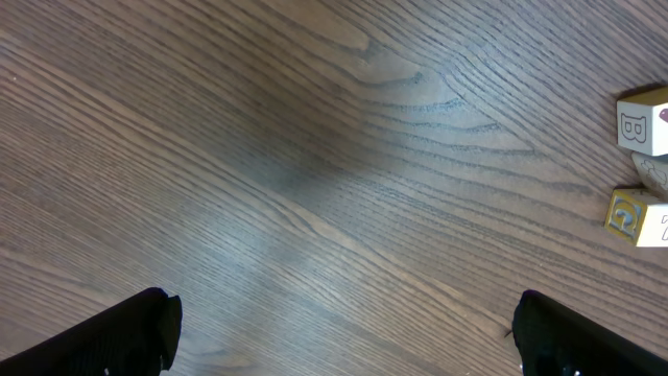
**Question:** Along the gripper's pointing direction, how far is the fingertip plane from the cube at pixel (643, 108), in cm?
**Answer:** Approx. 12.4cm.

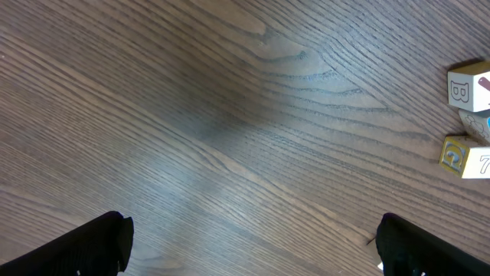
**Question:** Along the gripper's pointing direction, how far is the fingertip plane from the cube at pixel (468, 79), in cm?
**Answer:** Approx. 12.3cm.

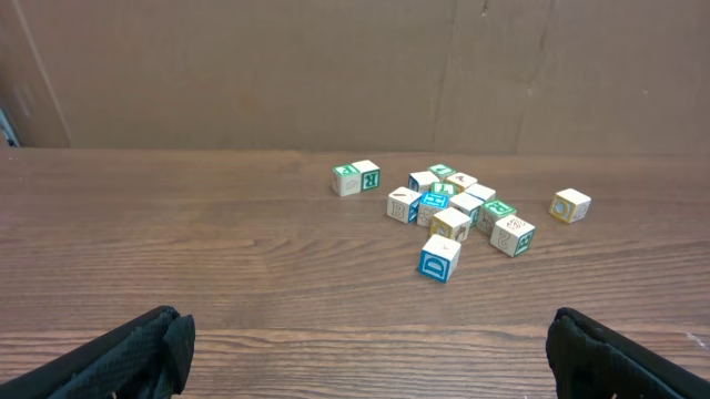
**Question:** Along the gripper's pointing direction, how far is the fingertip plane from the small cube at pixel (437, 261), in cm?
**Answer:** Approx. 21.1cm.

